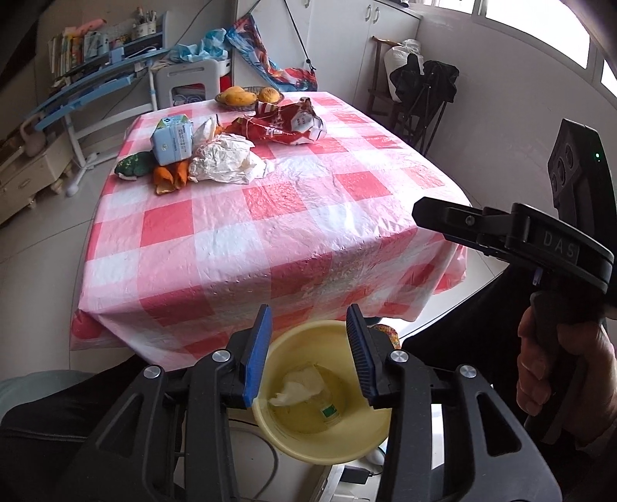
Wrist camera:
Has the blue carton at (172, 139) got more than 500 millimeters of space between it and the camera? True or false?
False

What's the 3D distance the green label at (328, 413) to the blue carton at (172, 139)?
550 millimeters

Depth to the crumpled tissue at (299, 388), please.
423 millimeters

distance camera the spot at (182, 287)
165 millimeters

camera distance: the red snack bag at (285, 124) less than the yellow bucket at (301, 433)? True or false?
True

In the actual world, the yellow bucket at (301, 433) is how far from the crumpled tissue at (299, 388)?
99 millimeters

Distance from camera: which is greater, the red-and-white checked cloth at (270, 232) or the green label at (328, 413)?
The green label

